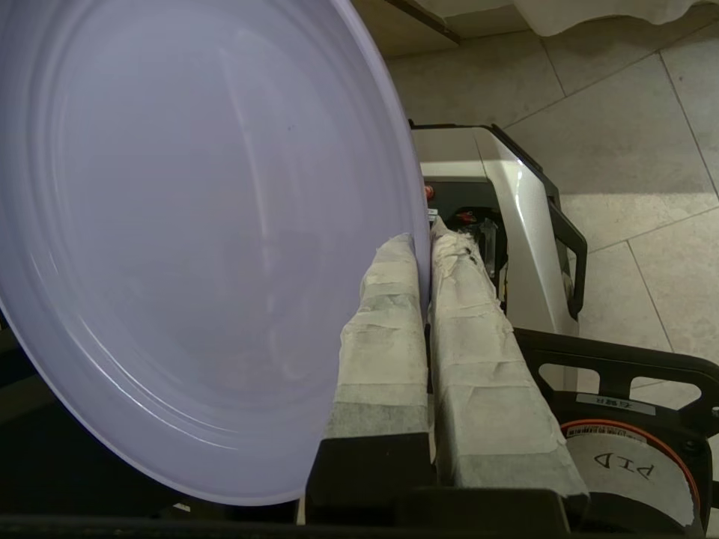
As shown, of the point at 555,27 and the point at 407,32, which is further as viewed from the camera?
the point at 407,32

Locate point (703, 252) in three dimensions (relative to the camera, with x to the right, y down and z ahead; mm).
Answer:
(692, -34, 926)

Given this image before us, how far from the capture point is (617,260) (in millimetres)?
1004

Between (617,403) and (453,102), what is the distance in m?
0.951

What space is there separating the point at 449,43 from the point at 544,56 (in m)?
0.200

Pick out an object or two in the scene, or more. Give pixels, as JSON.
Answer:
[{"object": "plate", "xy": [180, 239]}]

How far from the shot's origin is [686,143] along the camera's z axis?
894mm

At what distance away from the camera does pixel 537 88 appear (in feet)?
3.264

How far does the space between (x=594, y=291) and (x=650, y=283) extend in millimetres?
112

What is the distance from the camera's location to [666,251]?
3.136 feet

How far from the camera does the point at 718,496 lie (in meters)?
0.256

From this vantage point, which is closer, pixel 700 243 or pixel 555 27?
pixel 555 27

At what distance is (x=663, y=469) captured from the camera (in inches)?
9.03

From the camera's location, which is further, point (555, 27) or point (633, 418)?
point (555, 27)

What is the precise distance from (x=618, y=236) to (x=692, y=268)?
155 mm

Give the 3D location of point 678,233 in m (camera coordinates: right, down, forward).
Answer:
(0.648, -0.072, 0.937)

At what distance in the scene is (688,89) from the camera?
872mm

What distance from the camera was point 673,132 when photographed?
899mm
